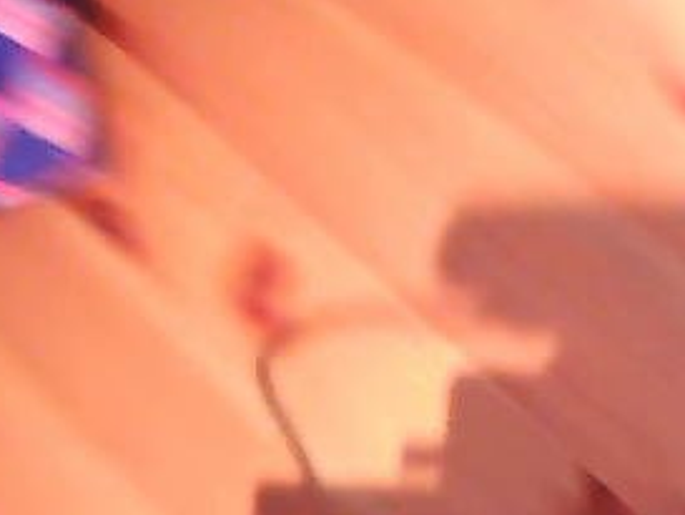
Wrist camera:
The point at column 558, row 473 has a depth from the camera of thirty-one centimetres.
Between the point at column 480, row 420 and the point at column 259, row 13, the one that lies farther from the camera is the point at column 259, row 13.
From the lens, the point at column 472, row 282 is about thirty-three centimetres away.
Relative to the camera, the point at column 540, row 48 sits at a depth of thirty-three centimetres.
The estimated distance from the point at column 472, row 282 to the point at column 558, row 473 is six centimetres.
The point at column 673, row 129 appears at a camera distance of thirty-two centimetres.
